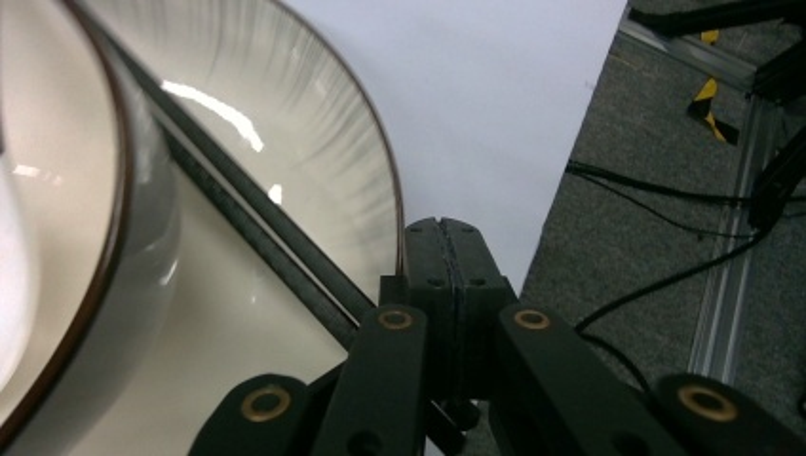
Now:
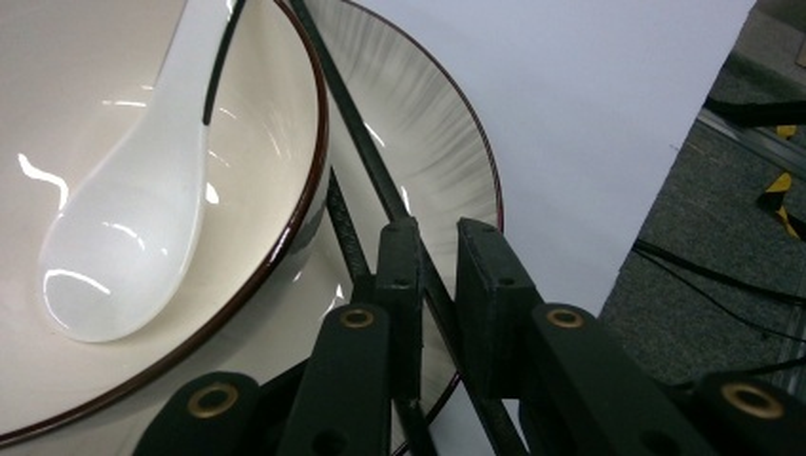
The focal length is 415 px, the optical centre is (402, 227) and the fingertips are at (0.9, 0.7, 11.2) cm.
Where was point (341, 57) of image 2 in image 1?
[201, 35]
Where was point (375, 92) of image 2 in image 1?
[249, 68]
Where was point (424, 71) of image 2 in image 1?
[297, 40]
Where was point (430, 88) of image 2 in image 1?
[306, 59]
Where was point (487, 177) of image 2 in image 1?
[381, 156]
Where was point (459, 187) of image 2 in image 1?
[352, 171]
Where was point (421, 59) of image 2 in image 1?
[290, 26]
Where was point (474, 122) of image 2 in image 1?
[359, 94]
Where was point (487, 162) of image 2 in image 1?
[378, 138]
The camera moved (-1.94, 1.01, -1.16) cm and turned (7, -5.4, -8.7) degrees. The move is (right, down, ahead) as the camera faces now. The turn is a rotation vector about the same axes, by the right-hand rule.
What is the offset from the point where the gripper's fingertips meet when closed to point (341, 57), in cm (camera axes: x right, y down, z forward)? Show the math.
Match in image 1: (201, 35)
Lens distortion: small
Corrected for the turn = (201, 35) rotated by (-7, 5.4, 8.7) degrees = (280, 76)
Parallax in x = 280 - 341 = -61 px
Pixels from centre = 280 - 402 = -122 px
Depth = (focal length × move right - pixels from centre × move ahead) / parallax = (415 × (-1.94) - (-122) × (-1.16)) / (-61) = (-805.1 - 141.52) / (-61) = -946.62 / (-61) = 15.5 cm
Right of the camera = (x - centre x) × depth / focal length = (341 - 402) × 15.5 / 415 = -2.3 cm
Down from the camera = (y - centre y) × depth / focal length = (57 - 227) × 15.5 / 415 = -6.3 cm
From the fingertips = (right, down, depth) - fingertips = (-2.3, -6.3, 15.5) - (0.9, 0.7, 11.2) = (-3.2, -7.0, 4.3) cm
Is that point where the fingertips would close? no
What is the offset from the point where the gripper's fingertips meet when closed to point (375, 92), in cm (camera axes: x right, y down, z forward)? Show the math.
Match in image 1: (249, 68)
Lens distortion: small
Corrected for the turn = (249, 68) rotated by (-7, 5.4, 8.7) degrees = (317, 110)
Parallax in x = 317 - 375 = -58 px
Pixels from centre = 317 - 402 = -85 px
Depth = (focal length × move right - pixels from centre × move ahead) / parallax = (415 × (-1.94) - (-85) × (-1.16)) / (-58) = (-805.1 - 98.6) / (-58) = -903.7 / (-58) = 15.6 cm
Right of the camera = (x - centre x) × depth / focal length = (375 - 402) × 15.6 / 415 = -1.0 cm
Down from the camera = (y - centre y) × depth / focal length = (92 - 227) × 15.6 / 415 = -5.1 cm
From the fingertips = (right, down, depth) - fingertips = (-1.0, -5.1, 15.6) - (0.9, 0.7, 11.2) = (-1.9, -5.8, 4.4) cm
Is that point where the fingertips would close? no
